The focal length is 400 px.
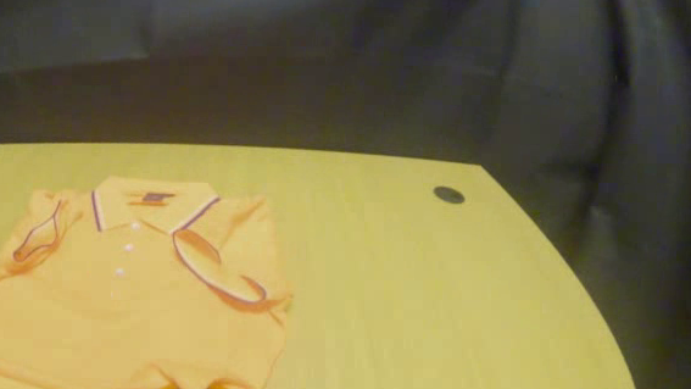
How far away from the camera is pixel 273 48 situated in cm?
60.6

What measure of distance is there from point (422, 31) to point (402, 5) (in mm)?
60

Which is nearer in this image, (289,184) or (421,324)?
(421,324)

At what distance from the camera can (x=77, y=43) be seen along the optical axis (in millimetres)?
518

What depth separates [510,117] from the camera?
0.725 meters

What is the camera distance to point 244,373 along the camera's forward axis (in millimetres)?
269

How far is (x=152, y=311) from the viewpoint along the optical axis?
300 mm

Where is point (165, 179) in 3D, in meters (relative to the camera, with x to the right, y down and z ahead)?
(-0.257, -0.026, 0.516)

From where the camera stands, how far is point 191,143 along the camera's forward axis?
25.71 inches

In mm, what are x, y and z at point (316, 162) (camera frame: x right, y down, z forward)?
(-47, -58, 640)

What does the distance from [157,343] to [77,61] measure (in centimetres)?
58.0

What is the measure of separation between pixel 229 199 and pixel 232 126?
23.4 centimetres

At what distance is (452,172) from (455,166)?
4.0cm

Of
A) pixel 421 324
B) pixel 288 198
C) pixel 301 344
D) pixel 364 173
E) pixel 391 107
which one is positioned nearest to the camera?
pixel 301 344

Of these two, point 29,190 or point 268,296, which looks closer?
point 268,296

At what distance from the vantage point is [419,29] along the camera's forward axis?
63.8 centimetres

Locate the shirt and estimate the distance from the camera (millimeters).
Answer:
(116, 296), 302 millimeters

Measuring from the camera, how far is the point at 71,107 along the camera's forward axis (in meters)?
0.563
